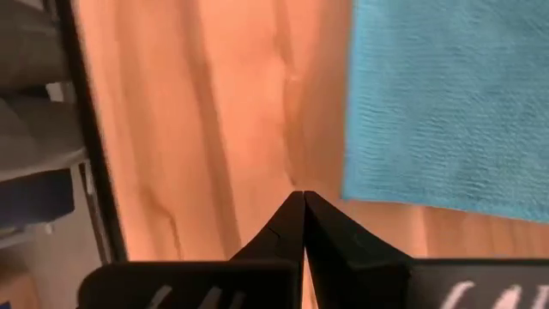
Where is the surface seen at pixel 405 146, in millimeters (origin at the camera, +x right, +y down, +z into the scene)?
(49, -3, 107)

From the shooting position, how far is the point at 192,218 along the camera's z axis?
0.525ft

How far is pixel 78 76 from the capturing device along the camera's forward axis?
182 mm

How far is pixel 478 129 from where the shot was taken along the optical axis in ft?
0.317

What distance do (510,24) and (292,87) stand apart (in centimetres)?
7.8

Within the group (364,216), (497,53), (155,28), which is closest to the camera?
(497,53)

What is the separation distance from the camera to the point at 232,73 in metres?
0.133

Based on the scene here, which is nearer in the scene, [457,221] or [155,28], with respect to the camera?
[457,221]

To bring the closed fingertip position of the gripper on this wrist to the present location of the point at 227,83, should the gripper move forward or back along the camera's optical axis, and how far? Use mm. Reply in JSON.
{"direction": "forward", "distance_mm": 26}

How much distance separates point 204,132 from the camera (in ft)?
0.479

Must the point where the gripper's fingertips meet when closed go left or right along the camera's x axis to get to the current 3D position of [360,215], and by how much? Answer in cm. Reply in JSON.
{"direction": "right", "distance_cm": 2.4}

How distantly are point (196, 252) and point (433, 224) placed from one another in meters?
0.126

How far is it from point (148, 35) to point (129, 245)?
0.138 m

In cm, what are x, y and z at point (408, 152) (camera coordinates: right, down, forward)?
(5.0, -0.1, 10.7)

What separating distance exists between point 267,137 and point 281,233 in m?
0.068

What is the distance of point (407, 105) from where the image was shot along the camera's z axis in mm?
105

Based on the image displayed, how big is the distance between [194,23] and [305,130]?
7.8 cm

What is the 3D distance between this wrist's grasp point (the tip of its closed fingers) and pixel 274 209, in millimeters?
31

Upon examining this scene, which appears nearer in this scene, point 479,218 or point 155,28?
point 479,218

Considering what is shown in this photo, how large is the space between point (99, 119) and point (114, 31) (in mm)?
57

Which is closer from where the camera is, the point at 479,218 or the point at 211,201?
the point at 479,218

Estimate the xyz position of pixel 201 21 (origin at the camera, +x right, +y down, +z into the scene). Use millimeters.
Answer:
(-39, -66, 135)

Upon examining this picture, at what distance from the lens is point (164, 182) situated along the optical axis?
16.5cm

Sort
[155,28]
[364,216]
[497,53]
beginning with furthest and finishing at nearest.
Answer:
1. [155,28]
2. [364,216]
3. [497,53]

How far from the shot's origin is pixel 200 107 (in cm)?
14.4

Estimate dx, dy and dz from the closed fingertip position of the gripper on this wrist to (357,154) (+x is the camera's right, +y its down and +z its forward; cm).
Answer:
(2.2, -1.9, 0.6)

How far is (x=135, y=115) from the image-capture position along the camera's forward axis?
165 mm
